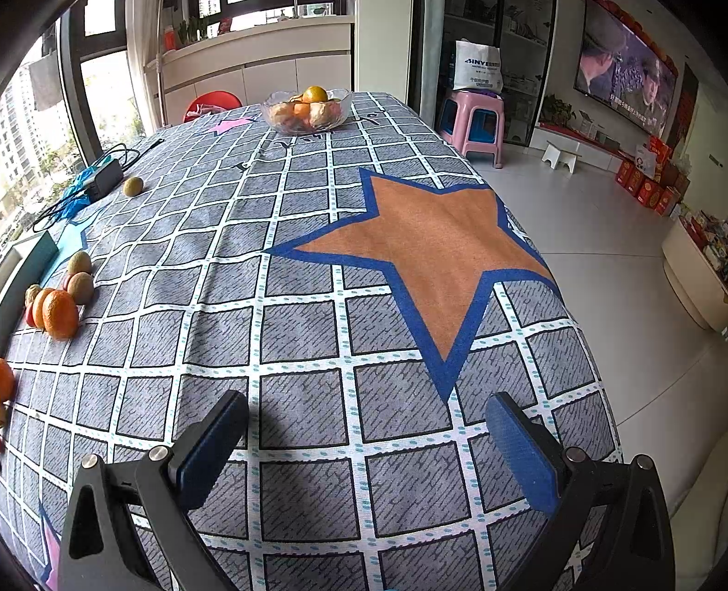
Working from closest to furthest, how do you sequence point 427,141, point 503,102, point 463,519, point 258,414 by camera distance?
point 463,519 < point 258,414 < point 427,141 < point 503,102

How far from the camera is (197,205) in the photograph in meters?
0.214

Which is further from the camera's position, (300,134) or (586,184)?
(586,184)

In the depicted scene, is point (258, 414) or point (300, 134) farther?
point (300, 134)

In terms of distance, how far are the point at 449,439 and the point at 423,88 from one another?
1.601 meters

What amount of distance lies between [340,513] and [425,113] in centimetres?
166.6

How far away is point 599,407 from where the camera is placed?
0.307ft

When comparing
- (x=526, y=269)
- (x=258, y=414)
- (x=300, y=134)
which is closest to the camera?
(x=258, y=414)

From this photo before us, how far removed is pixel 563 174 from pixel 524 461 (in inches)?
91.22

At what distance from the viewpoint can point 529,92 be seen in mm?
1392

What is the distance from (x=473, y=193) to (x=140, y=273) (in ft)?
0.858

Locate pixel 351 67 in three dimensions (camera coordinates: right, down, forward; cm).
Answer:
(-6.8, -121.0, 114.4)

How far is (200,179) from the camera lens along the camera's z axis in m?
0.251

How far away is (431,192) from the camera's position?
20.6 cm

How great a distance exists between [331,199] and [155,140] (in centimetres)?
54.8

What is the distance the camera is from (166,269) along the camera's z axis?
0.533ft

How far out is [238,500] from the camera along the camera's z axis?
0.082 meters

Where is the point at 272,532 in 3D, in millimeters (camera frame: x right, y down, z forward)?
(-35, 88, 75)

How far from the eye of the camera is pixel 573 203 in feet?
4.358

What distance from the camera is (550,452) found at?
6.0cm

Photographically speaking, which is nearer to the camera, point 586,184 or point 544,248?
point 544,248

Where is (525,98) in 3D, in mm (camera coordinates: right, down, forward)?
(1139, -1434, 1429)

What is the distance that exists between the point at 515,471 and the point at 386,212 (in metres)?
0.172
